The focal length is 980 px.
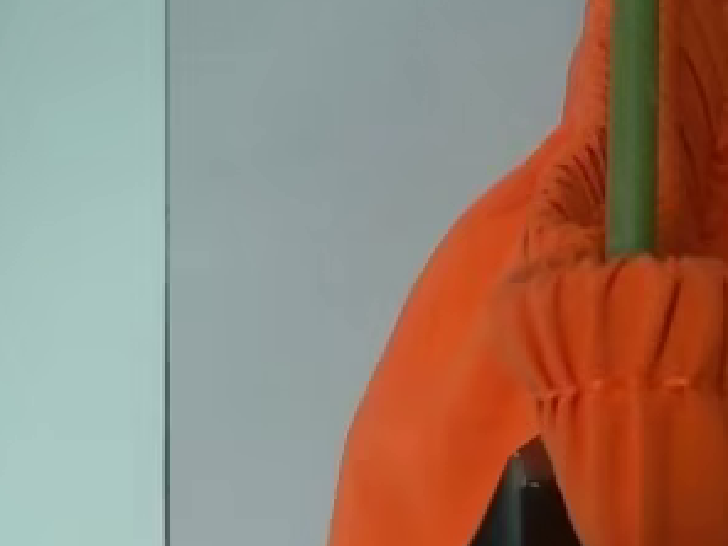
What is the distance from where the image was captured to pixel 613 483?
0.200 ft

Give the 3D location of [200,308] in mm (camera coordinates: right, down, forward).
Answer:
(-66, 16, 419)

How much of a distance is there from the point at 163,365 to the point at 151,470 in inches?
1.85

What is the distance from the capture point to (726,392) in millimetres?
62

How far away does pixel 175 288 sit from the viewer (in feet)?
1.427

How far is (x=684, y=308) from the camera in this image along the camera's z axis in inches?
2.42

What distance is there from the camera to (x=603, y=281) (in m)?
0.063

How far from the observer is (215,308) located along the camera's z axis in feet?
1.355

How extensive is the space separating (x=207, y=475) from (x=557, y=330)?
321mm

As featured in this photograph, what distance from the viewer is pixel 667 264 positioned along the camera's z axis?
0.062 m

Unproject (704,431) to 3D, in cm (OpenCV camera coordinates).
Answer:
(2.2, 1.0, 6.1)

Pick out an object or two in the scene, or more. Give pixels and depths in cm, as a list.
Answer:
- waistband (640, 340): 6.2 cm

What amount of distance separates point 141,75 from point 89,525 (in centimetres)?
24.0

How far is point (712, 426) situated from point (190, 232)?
1.307ft

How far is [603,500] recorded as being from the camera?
61 millimetres

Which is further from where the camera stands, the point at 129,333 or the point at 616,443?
the point at 129,333
